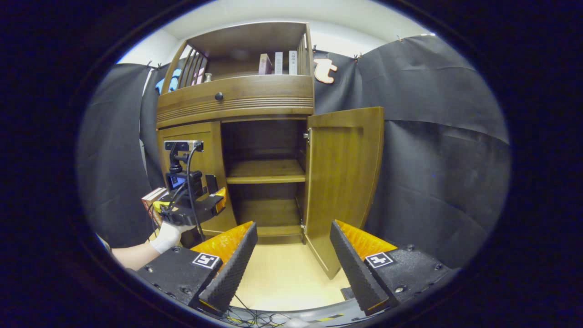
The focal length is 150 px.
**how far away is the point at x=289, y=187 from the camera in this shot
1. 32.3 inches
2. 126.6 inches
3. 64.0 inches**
1

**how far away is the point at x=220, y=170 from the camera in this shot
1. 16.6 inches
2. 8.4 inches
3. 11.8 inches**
1

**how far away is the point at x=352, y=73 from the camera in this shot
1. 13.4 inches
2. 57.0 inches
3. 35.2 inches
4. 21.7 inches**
3

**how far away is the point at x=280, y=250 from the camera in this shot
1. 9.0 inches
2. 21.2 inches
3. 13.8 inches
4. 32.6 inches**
2

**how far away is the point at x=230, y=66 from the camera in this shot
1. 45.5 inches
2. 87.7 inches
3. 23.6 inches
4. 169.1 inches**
3

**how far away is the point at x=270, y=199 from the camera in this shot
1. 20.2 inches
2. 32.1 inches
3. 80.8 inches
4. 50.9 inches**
2

